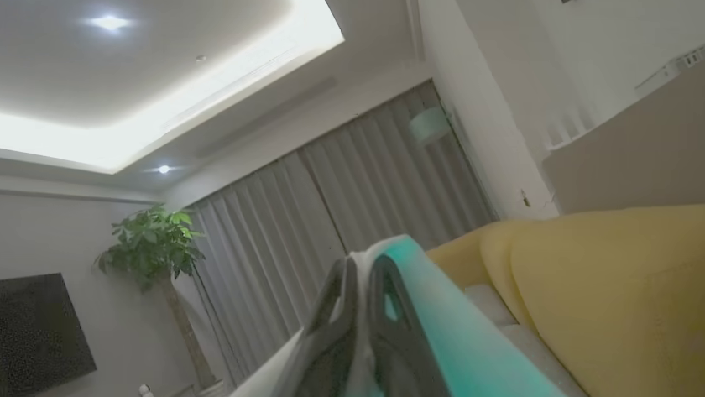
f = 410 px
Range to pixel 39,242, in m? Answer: 2.942 m
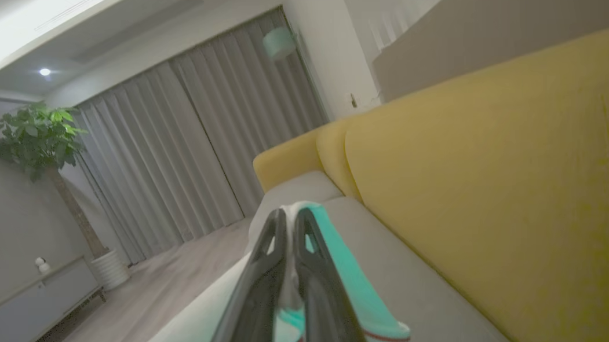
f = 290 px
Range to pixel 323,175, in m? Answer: 2.250 m
